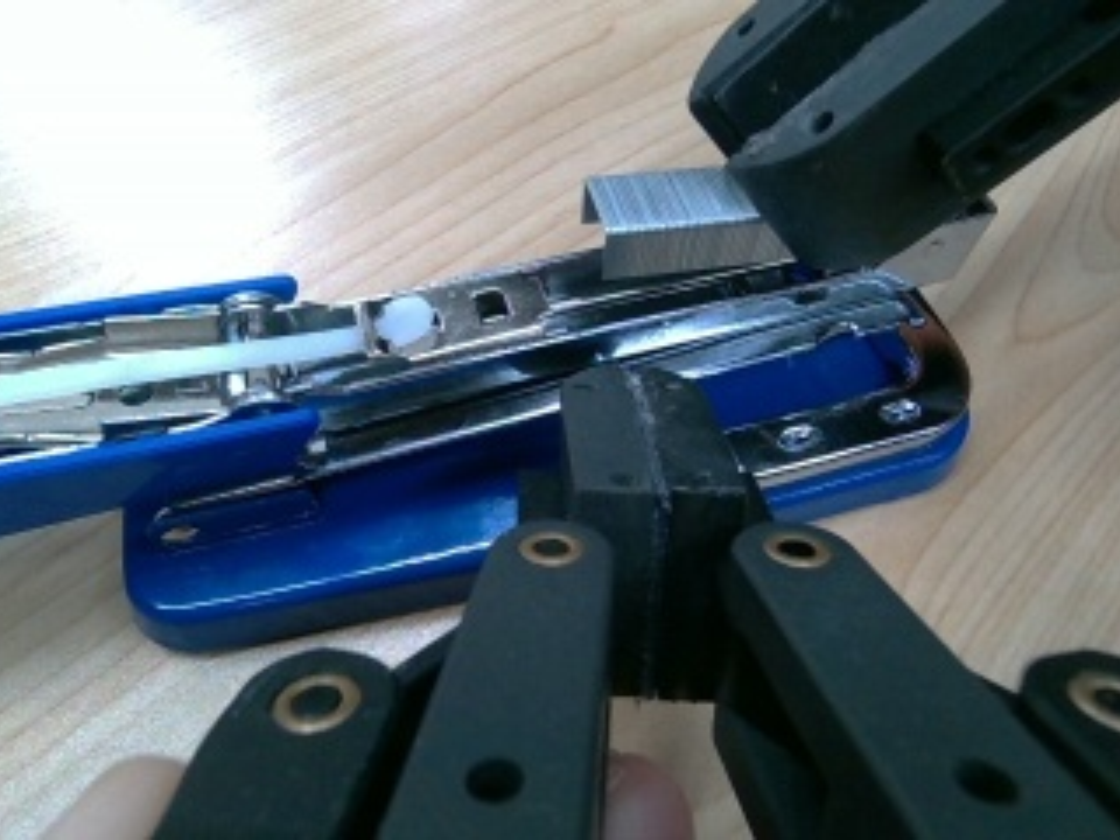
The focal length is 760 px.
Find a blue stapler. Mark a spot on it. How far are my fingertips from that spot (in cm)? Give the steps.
Where the fingertips would meet: pixel (614, 470), depth: about 11.4 cm
Blue stapler: pixel (306, 435), depth: about 9.3 cm
Forward = object depth - fingertip depth = 9.3 - 11.4 = -2.1 cm
Right of the fingertips: about -3.9 cm
Down from the fingertips: about -0.6 cm
Distance = sqrt(forward^2 + right^2 + down^2) = sqrt((-2.1)^2 + (-3.9)^2 + (-0.6)^2) = 4.5 cm
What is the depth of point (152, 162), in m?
0.164
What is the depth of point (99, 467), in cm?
8.6
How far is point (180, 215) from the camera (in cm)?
15.6
